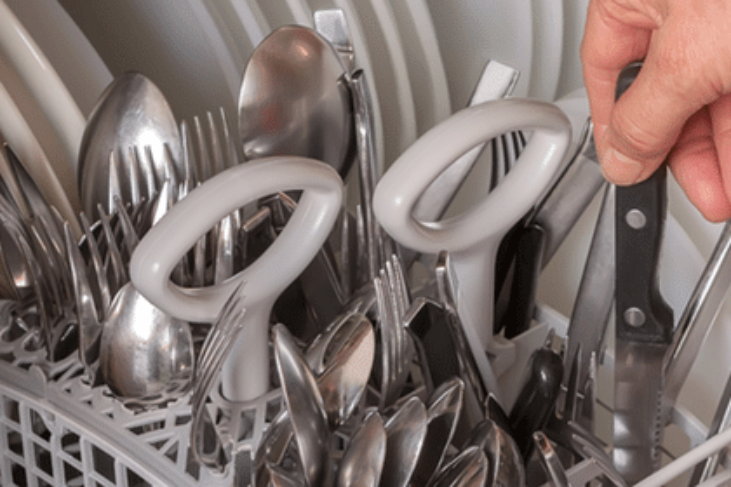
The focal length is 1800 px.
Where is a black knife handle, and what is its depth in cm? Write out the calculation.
Pixel: (639, 251)
Opposite edges: (632, 63), (646, 341)
Span in the image = sqrt((646 - 632)^2 + (341 - 63)^2) = 278 px
True span: about 11.0 cm
Distance = focal length * true span / span in the image = 1800 * 11.0 / 278 = 71.2 cm
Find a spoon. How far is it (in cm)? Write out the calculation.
Pixel: (296, 100)
Opposite edges: (279, 28), (340, 176)
Span in the image = sqrt((340 - 279)^2 + (176 - 28)^2) = 160 px
True span: about 7.0 cm
Distance = focal length * true span / span in the image = 1800 * 7.0 / 160 = 78.8 cm
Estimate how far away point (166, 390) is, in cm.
73.4
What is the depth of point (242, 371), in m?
0.715
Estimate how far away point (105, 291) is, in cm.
73.7
